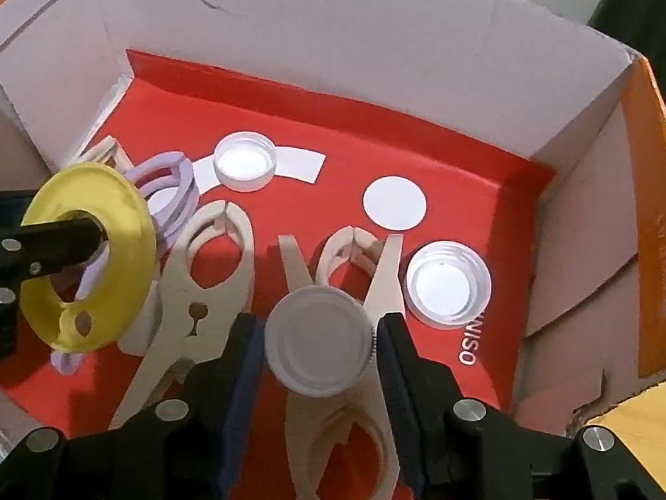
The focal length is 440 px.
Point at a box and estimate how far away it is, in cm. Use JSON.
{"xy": [451, 52], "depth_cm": 17.6}
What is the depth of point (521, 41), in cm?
15.7
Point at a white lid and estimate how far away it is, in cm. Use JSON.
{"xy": [318, 331], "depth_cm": 11.5}
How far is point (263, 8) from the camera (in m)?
0.191
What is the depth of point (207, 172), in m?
0.221
